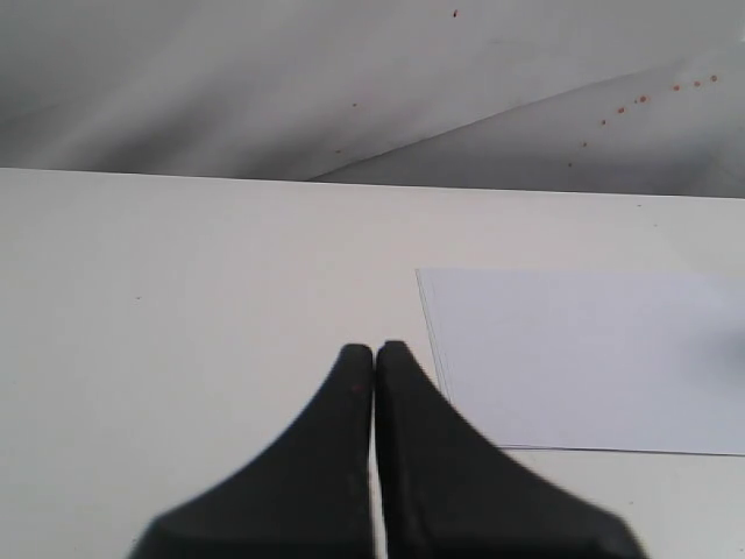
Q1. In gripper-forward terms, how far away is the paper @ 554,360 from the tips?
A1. approx. 28.3cm

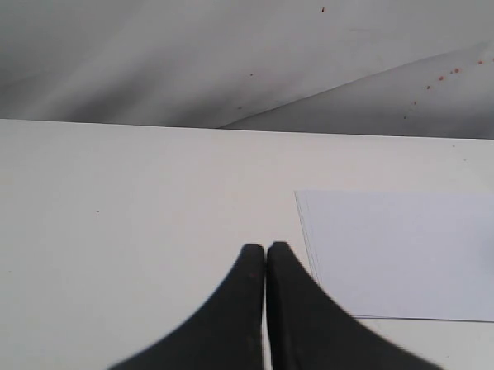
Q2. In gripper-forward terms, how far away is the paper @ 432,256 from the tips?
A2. approx. 28.7cm

